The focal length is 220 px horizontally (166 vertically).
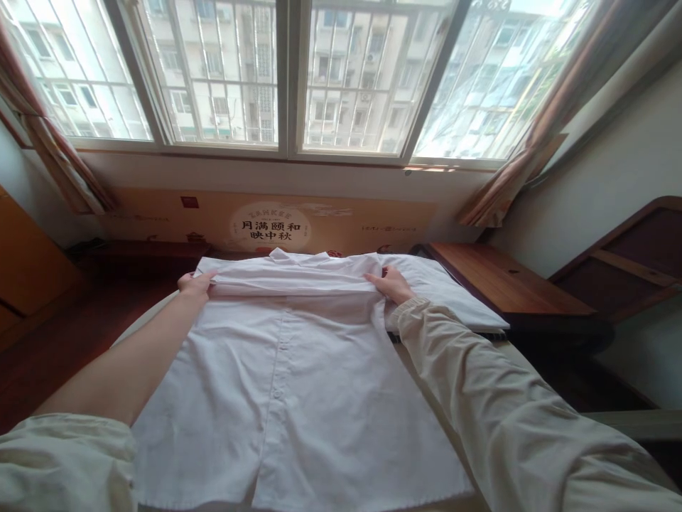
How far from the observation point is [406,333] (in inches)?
16.38

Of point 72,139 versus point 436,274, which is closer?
point 436,274

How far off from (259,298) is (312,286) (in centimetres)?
13.5

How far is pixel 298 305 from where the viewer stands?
52.3cm

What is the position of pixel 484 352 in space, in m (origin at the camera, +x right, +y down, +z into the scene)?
(0.183, 0.168, 0.329)

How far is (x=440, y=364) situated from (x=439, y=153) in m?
1.460

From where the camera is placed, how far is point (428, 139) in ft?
4.385

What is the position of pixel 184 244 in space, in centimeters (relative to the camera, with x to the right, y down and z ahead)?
(-114.8, -10.6, 148.7)

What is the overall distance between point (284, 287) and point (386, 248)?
128.1 cm

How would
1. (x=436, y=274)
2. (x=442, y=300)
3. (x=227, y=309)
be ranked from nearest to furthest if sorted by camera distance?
1. (x=227, y=309)
2. (x=442, y=300)
3. (x=436, y=274)

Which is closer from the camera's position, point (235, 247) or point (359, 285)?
point (359, 285)

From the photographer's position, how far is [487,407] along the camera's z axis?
0.934 ft

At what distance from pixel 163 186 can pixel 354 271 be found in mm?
1344

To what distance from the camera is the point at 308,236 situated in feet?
5.020

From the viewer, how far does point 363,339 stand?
469mm

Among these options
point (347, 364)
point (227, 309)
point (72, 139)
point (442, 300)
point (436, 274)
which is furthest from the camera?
point (72, 139)

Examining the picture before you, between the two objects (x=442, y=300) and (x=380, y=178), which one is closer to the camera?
(x=442, y=300)

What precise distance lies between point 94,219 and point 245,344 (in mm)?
1574

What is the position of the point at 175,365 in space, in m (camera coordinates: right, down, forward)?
(-0.290, 0.256, 0.353)

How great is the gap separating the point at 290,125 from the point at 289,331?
4.209 ft

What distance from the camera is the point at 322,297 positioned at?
21.69 inches

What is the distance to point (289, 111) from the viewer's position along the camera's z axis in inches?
42.83

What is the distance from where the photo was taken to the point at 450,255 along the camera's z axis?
4.646ft
